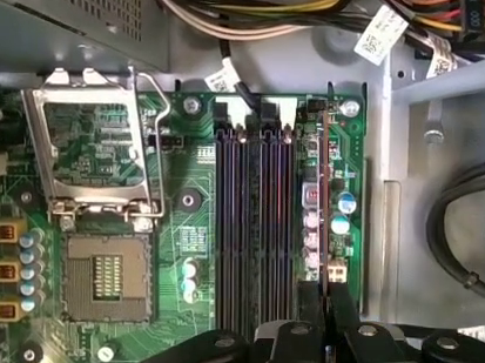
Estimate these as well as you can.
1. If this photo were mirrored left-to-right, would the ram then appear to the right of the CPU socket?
no
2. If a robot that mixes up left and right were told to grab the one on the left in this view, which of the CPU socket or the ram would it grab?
the ram
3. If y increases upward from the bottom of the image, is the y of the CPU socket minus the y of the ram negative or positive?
negative
